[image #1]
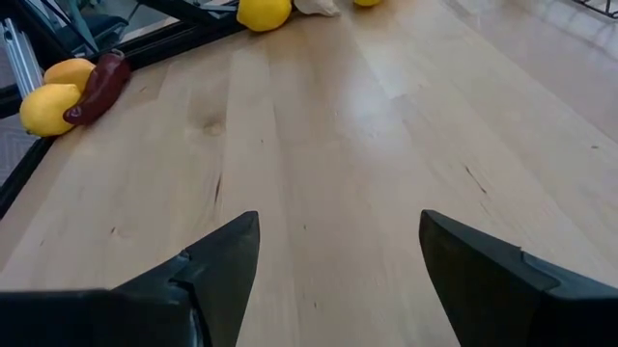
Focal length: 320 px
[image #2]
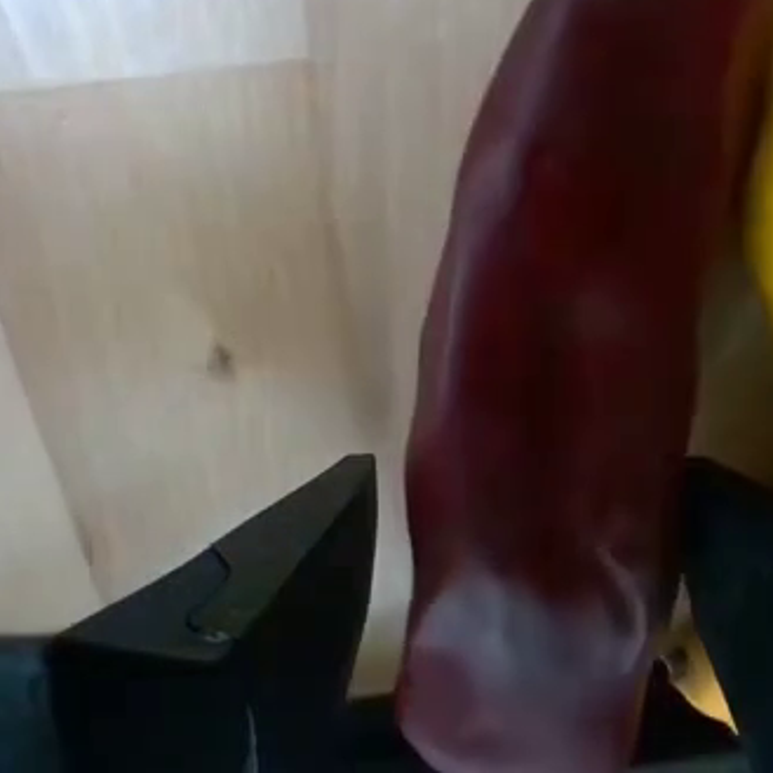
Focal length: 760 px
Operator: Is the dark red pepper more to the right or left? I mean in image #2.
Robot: Right.
